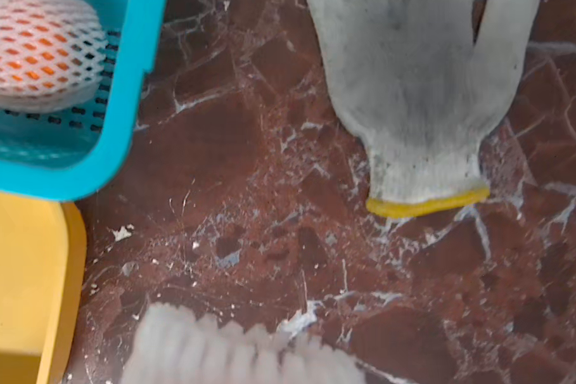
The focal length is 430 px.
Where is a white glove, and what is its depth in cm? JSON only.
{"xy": [421, 87], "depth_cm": 28.7}
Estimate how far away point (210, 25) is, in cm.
29.9
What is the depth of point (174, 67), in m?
0.299
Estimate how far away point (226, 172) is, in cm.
29.7
